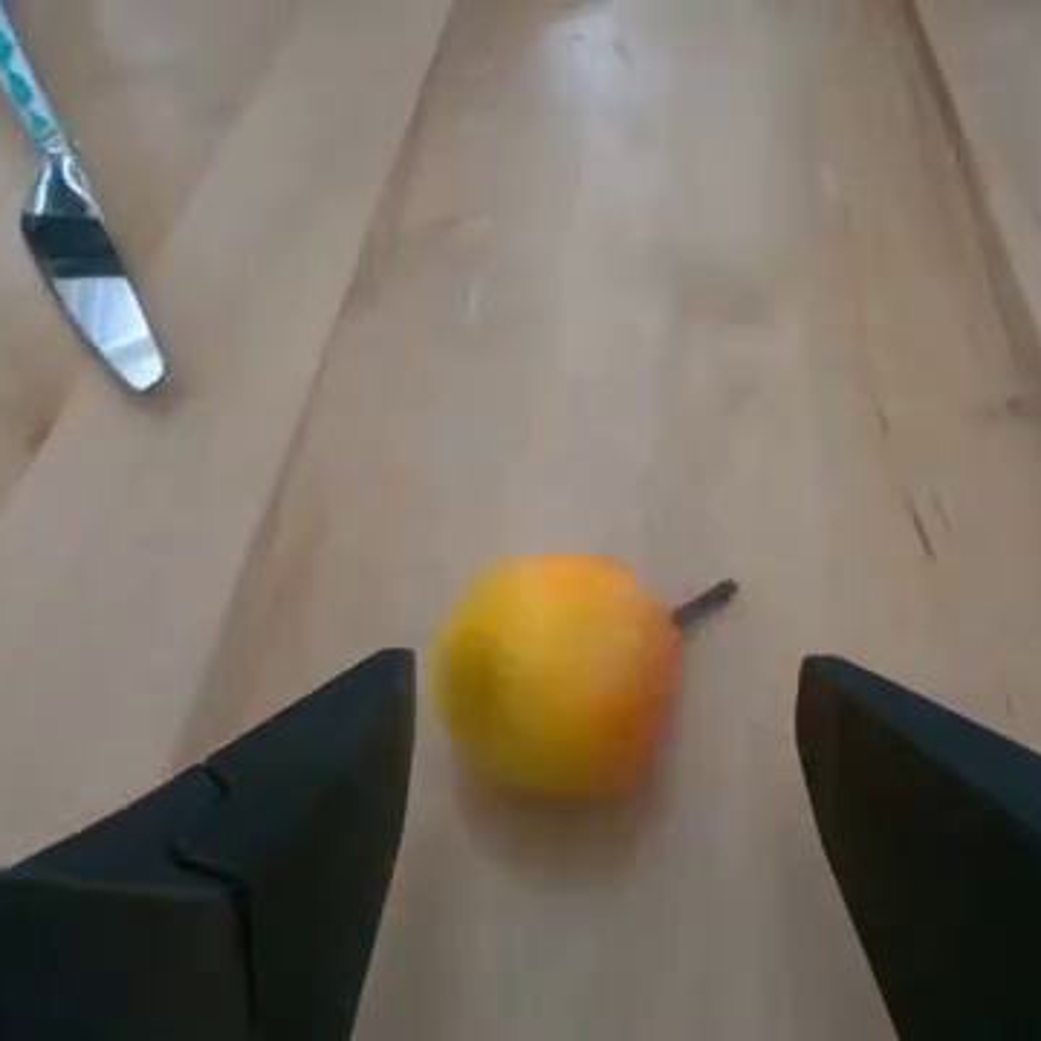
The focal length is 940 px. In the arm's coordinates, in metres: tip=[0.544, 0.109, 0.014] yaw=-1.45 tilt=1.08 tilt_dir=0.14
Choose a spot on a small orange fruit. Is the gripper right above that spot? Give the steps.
Small orange fruit: at (559, 672)
Spot straight below the gripper: (623, 714)
Offset right in the image ≈ -0.007 m
Offset up in the image ≈ 0.005 m
Image right, in the arm's axes = (cos(yaw), sin(yaw)) = (cos(-1.45), sin(-1.45)) = (0.121, -0.993)
Image up, in the arm's axes = (-sin(yaw), cos(yaw)) = (0.993, 0.121)
Move = offset right × image right + offset up × image up = -0.007 × (0.121, -0.993) + 0.005 × (0.993, 0.121) = (0.004, 0.008) m
Target = tip + move = (0.544, 0.109) + (0.004, 0.008) = (0.548, 0.117) m
Length of the move = √(0.004² + 0.008²) = 0.009 m
Lined up (within 0.02 m)? 0.009 < 0.02, so yes
